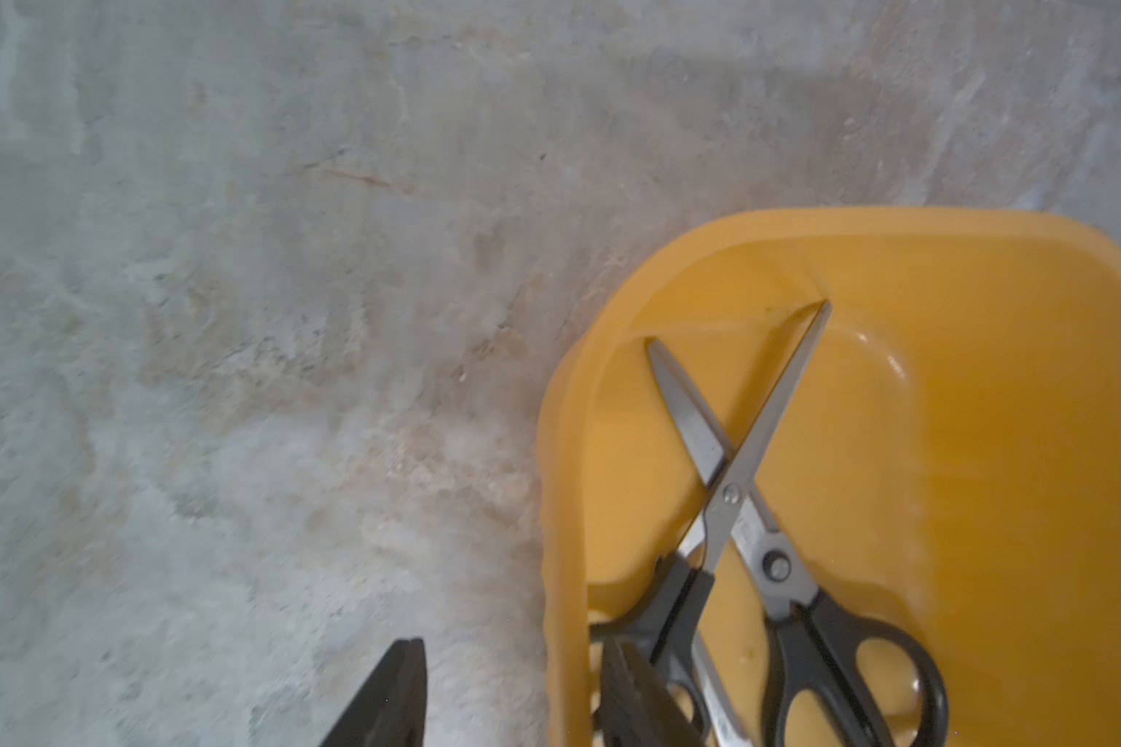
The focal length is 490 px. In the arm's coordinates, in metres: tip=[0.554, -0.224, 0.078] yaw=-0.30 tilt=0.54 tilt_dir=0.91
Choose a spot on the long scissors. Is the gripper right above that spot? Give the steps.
Long scissors: pixel (820, 636)
Spot straight below the gripper: (481, 553)
Error right in the picture ≈ 0.110 m
Error up in the picture ≈ -0.029 m
Picture right, in the arm's axes = (cos(yaw), sin(yaw)) = (cos(-0.30), sin(-0.30)) = (0.955, -0.296)
Picture up, in the arm's axes = (-sin(yaw), cos(yaw)) = (0.296, 0.955)
Move = error right × picture right + error up × picture up = 0.110 × (0.955, -0.296) + (-0.029) × (0.296, 0.955) = (0.096, -0.060) m
Target = tip + move = (0.554, -0.224) + (0.096, -0.060) = (0.650, -0.284) m
Distance to move = √(0.096² + (-0.060)²) = 0.113 m
Lined up (within 0.02 m)? 0.113 ≥ 0.02, so no
